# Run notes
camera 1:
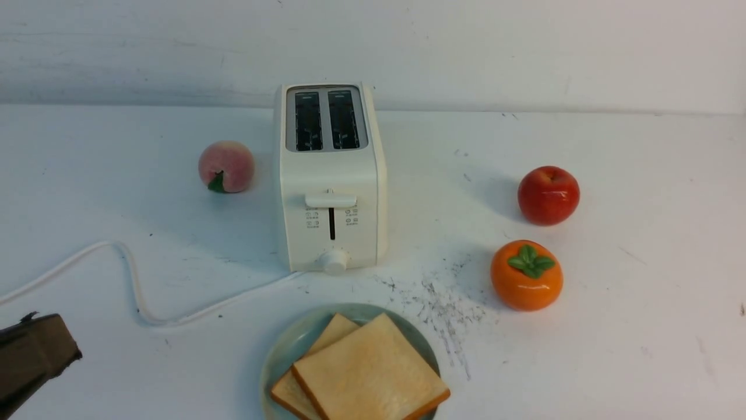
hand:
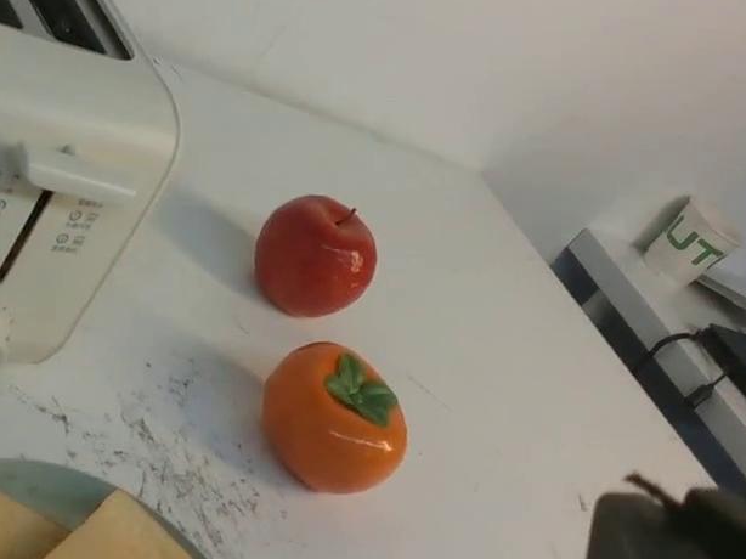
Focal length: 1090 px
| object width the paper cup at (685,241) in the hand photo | 0.3 feet |
